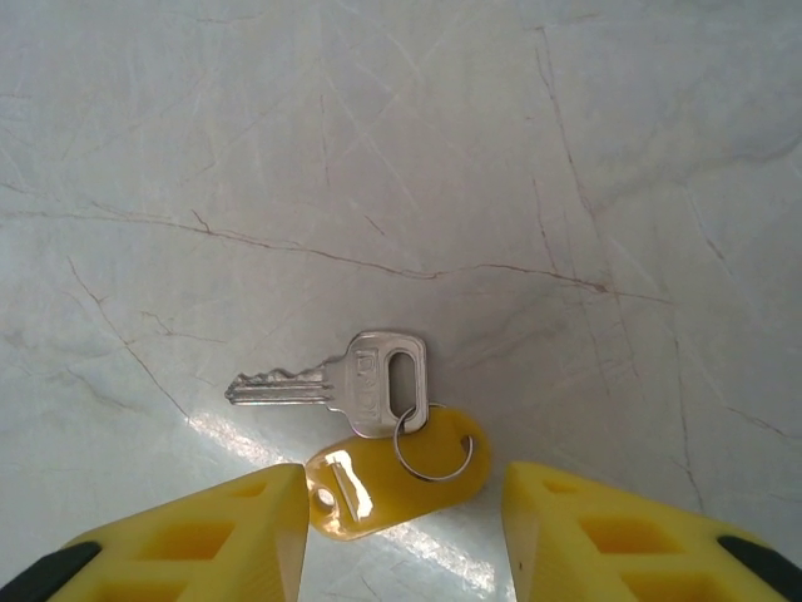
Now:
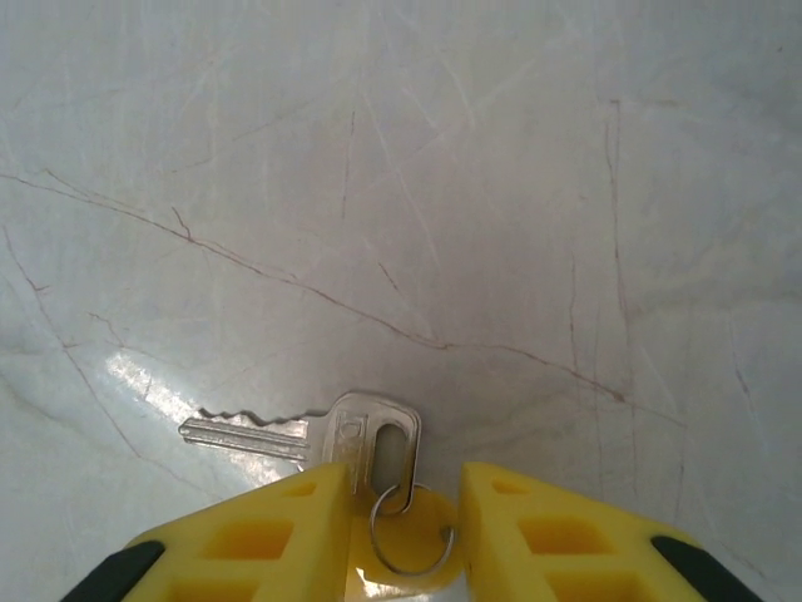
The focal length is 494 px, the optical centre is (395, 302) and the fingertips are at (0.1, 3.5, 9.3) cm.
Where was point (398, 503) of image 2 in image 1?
[417, 422]
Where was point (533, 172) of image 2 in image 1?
[480, 107]
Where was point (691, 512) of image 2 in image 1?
[694, 383]
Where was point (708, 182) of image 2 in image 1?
[639, 76]
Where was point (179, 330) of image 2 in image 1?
[213, 310]
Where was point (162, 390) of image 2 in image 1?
[207, 365]
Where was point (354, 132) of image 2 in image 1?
[324, 112]
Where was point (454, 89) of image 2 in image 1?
[399, 55]
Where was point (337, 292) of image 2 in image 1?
[335, 249]
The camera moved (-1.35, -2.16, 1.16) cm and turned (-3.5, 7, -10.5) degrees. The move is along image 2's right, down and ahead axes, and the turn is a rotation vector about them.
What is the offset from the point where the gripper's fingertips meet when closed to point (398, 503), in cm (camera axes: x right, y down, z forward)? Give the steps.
In image 1: (417, 422)
Lens distortion: small
Corrected for the turn = (417, 422) rotated by (3.5, -7, 10.5) degrees = (338, 388)
Shift in y = 388 - 503 = -115 px
Pixels from centre = 388 - 302 = 86 px
Depth = (focal length × move down - pixels from centre × move ahead) / shift = (494 × (-2.16) - 86 × 1.16) / (-115) = (-1067.04 - 99.76) / (-115) = -1166.8 / (-115) = 10.1 cm
Right of the camera = (x - centre x) × depth / focal length = (398 - 395) × 10.1 / 494 = 0.1 cm
Down from the camera = (y - centre y) × depth / focal length = (503 - 302) × 10.1 / 494 = 4.1 cm
From the fingertips = (right, down, depth) - fingertips = (0.1, 4.1, 10.1) - (0.1, 3.5, 9.3) = (0.0, 0.6, 0.8) cm
Between the fingers? maybe
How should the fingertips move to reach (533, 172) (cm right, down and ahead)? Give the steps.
In image 1: (480, 107)
Lens distortion: small
Corrected for the turn = (480, 107) rotated by (3.5, -7, 10.5) degrees = (457, 89)
Shift in y = 89 - 172 = -83 px
Pixels from centre = 89 - 302 = -213 px
Depth = (focal length × move down - pixels from centre × move ahead) / shift = (494 × (-2.16) - (-213) × 1.16) / (-83) = (-1067.04 - (-247.08)) / (-83) = -819.96 / (-83) = 9.9 cm
Right of the camera = (x - centre x) × depth / focal length = (533 - 395) × 9.9 / 494 = 2.8 cm
Down from the camera = (y - centre y) × depth / focal length = (172 - 302) × 9.9 / 494 = -2.6 cm
From the fingertips = (right, down, depth) - fingertips = (2.8, -2.6, 9.9) - (0.1, 3.5, 9.3) = (2.7, -6.1, 0.6) cm
Between the fingers? no
